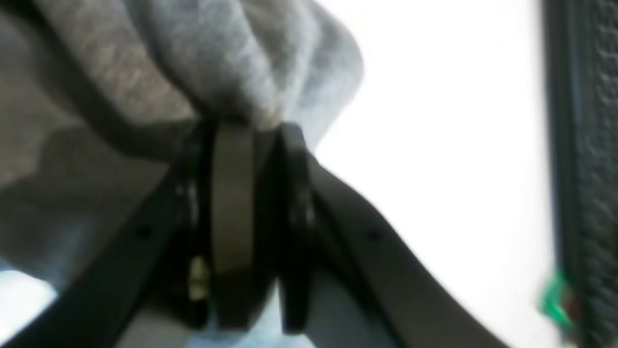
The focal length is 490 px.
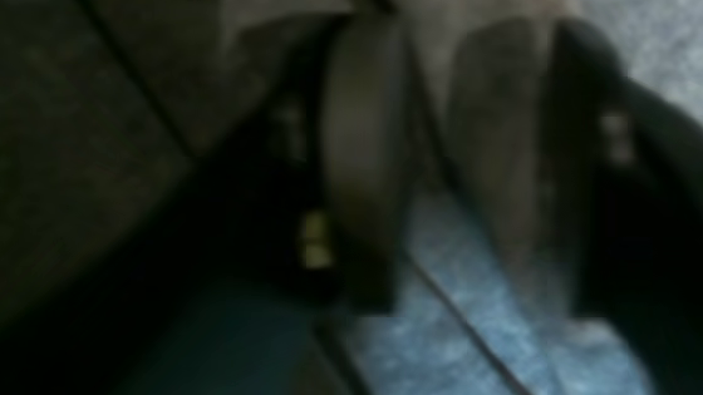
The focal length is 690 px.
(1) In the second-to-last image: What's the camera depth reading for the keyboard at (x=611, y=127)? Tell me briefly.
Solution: 42.8 centimetres, roughly.
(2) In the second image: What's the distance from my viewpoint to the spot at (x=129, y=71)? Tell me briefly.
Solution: 11.9 centimetres, roughly.
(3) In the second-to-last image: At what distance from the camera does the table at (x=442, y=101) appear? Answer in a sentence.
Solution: I'd say 34.4 centimetres.
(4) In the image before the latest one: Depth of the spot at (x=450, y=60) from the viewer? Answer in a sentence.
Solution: That's 34.1 centimetres.
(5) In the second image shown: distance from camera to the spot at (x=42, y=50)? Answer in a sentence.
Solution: It's roughly 12.0 centimetres from the lens.
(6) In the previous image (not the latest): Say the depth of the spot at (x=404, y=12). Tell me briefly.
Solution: Maybe 31.0 centimetres.
